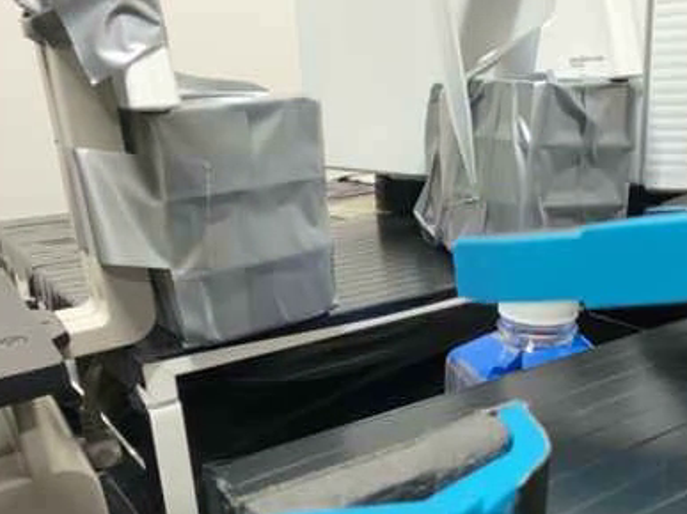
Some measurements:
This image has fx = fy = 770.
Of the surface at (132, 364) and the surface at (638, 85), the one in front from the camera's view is the surface at (132, 364).
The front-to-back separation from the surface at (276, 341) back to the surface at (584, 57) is 7.0 centimeters.
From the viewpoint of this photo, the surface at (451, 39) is 41.9 centimeters away.
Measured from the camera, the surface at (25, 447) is 35.2 centimeters away.
